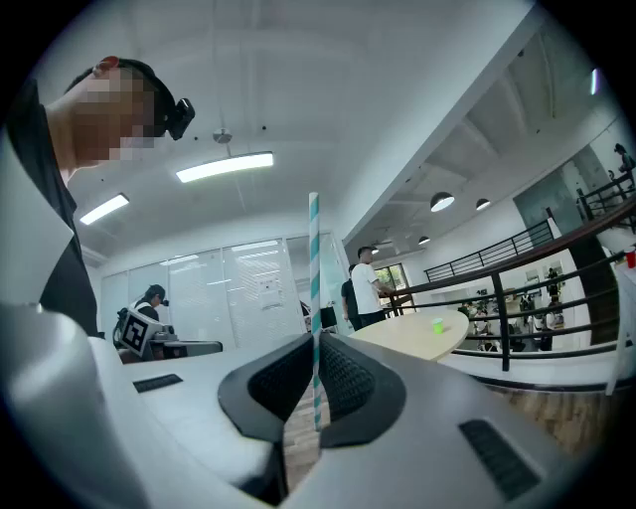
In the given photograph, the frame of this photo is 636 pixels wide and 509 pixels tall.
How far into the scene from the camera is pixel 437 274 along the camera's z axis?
6.02m

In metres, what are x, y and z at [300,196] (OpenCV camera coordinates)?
(-0.363, -1.208, 2.876)

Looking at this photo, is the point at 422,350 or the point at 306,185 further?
the point at 306,185

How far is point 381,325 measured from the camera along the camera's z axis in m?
1.29

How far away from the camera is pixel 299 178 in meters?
2.74

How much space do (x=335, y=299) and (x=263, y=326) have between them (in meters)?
1.56

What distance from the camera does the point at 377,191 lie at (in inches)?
65.84

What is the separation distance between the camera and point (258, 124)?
158.6 centimetres

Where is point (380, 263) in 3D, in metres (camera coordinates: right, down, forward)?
(2.730, 0.342, 6.351)

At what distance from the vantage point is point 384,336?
1.02 m

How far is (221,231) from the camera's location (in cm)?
237.6

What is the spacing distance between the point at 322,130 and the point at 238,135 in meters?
1.24

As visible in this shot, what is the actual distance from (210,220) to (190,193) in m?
0.65

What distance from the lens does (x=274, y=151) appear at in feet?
6.75

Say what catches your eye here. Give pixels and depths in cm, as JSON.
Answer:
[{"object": "cup", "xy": [438, 325], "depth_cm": 68.8}]

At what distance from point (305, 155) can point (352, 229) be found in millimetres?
1505

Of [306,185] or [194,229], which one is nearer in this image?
[194,229]

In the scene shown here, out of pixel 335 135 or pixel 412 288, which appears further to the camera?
pixel 335 135
